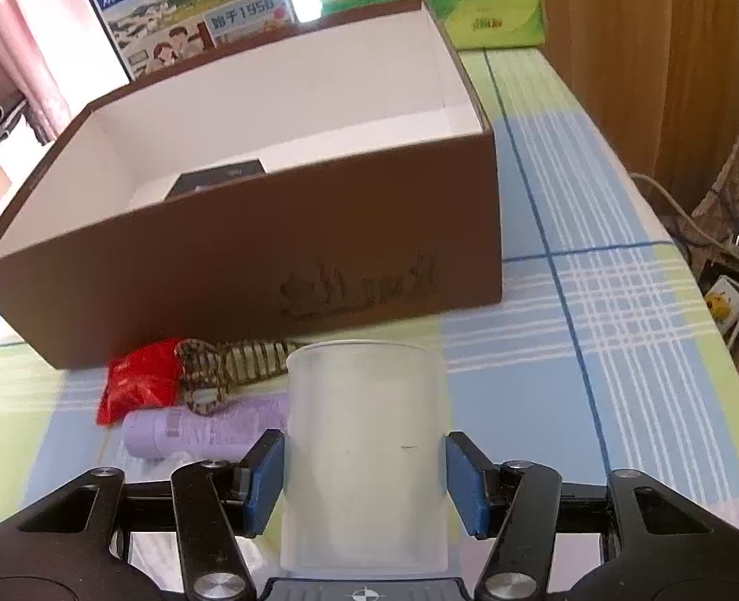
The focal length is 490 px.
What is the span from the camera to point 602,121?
2.393 feet

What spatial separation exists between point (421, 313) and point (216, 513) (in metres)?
0.235

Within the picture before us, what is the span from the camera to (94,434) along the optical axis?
0.302 m

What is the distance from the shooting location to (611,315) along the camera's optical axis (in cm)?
27.3

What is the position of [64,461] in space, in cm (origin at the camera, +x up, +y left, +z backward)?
(-11.1, 21.7, -29.2)

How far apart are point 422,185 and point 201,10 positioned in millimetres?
448

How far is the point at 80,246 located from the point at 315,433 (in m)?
0.203

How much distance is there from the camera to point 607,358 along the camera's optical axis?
25.6cm

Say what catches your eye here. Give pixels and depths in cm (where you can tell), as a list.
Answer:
- checked tablecloth (577, 342): 26.8 cm
- clear plastic cup (364, 447)

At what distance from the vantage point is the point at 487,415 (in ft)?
0.828

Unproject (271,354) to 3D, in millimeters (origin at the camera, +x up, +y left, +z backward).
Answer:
(-34, 62, -308)

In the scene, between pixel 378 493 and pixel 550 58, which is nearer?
pixel 378 493

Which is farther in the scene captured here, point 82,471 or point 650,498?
point 82,471

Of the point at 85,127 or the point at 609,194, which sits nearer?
the point at 609,194

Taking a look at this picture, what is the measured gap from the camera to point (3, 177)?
1.164 m

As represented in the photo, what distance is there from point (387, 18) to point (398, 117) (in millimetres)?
102

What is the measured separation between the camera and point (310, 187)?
229 millimetres

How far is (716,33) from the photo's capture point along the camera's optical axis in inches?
22.67
